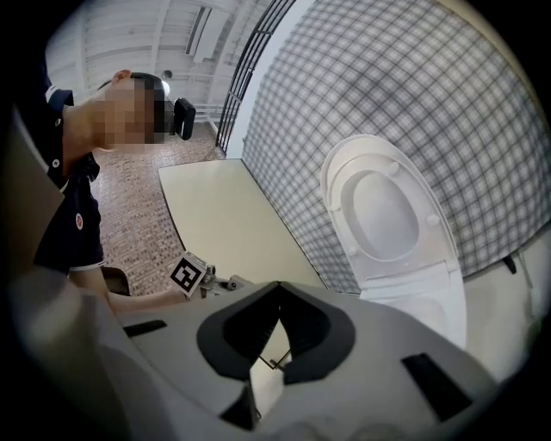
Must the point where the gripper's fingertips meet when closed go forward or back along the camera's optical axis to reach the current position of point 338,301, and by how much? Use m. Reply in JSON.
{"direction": "back", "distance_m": 0.039}

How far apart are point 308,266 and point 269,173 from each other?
93.0 centimetres

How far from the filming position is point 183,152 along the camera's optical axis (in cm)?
275.5

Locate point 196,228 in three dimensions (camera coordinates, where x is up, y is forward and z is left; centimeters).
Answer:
(-5.8, 86.9, 58.7)

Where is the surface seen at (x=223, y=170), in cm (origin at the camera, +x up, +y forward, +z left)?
(49.7, 119.9, 53.0)

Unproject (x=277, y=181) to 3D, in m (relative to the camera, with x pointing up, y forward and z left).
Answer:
(0.333, 1.070, -0.009)

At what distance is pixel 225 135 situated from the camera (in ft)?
8.859

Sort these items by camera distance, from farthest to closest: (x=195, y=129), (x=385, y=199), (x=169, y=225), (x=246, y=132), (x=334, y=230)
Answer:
(x=195, y=129) → (x=169, y=225) → (x=246, y=132) → (x=334, y=230) → (x=385, y=199)

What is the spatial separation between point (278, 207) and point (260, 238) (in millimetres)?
349

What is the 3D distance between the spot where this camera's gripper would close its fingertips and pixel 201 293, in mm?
226

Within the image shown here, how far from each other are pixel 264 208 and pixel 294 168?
0.504 m

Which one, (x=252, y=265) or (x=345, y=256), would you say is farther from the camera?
(x=252, y=265)

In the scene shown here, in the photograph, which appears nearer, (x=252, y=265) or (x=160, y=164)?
(x=252, y=265)

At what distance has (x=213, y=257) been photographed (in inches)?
33.30

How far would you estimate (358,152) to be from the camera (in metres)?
0.349

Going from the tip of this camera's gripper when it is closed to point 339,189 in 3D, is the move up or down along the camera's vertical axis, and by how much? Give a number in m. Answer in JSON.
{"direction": "up", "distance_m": 0.167}

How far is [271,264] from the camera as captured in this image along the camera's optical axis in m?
1.023

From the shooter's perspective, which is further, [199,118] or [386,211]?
[199,118]

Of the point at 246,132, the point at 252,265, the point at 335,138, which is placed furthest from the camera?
the point at 246,132

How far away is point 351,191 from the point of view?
436 mm

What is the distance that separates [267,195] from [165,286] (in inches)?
85.74

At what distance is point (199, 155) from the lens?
2.912m

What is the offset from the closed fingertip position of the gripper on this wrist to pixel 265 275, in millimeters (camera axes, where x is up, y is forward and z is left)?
(-370, 859, 78)

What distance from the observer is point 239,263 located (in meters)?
0.916

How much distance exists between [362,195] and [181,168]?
1.363m

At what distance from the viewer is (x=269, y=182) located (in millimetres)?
1169

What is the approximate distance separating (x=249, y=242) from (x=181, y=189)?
0.717 m
